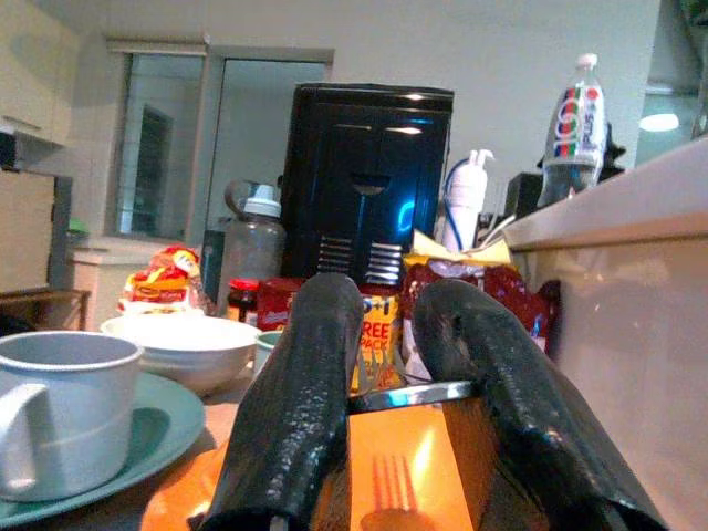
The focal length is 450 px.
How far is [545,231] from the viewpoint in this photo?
0.45 metres

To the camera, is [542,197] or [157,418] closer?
[157,418]

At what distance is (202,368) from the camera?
1.321 feet

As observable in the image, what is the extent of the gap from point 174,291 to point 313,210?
26.6cm

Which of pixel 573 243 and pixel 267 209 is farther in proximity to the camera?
pixel 267 209

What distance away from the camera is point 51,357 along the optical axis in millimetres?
294

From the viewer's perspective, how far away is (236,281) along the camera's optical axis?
61.5cm

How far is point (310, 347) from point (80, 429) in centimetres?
24.4

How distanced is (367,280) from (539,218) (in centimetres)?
30.5

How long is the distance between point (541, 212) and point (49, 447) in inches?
18.10

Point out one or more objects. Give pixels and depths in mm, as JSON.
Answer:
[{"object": "fork", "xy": [391, 488], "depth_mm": 267}]

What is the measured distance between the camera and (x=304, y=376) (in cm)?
6.2

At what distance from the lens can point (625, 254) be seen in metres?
0.33

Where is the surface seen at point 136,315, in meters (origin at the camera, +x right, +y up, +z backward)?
(-0.242, -0.059, -0.495)

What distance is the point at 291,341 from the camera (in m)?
0.07

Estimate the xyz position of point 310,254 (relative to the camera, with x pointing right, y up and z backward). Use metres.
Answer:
(-0.074, 0.012, -0.739)

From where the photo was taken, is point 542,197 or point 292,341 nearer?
point 292,341

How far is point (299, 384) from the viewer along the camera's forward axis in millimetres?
61
